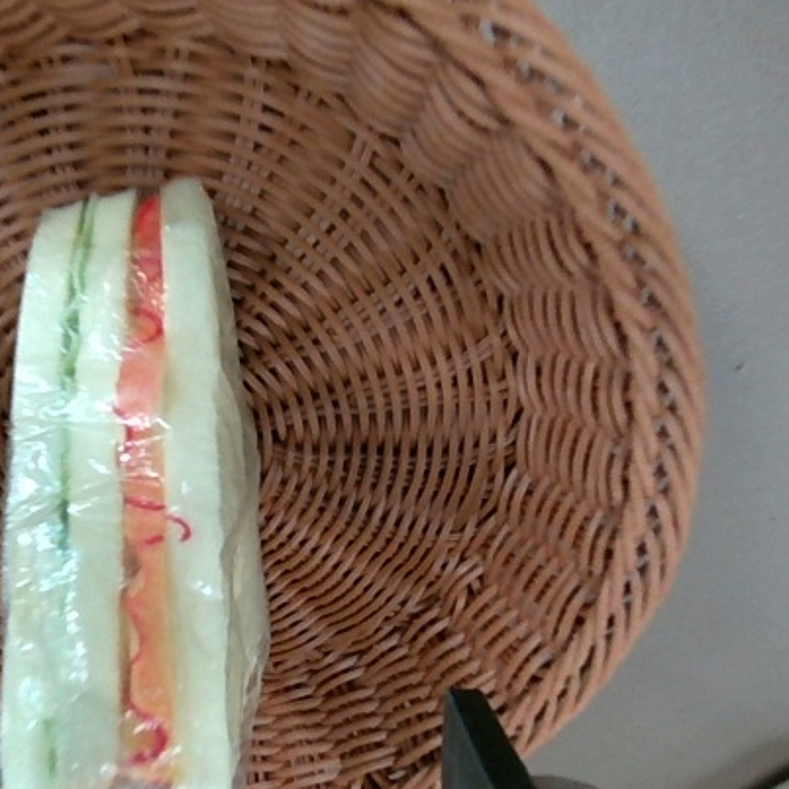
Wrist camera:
(1) Going 4cm along the direction the fingers point: short of the basket located at (473, 328) still?
Solution: yes
(2) Figure out the three-component gripper-frame offset to the wrapped sandwich located at (130, 544). Report lengths in centimeters.
Solution: left by 2, up by 3, forward by 1
(3) Whether the basket located at (473, 328) is to the gripper's right.
Solution: yes
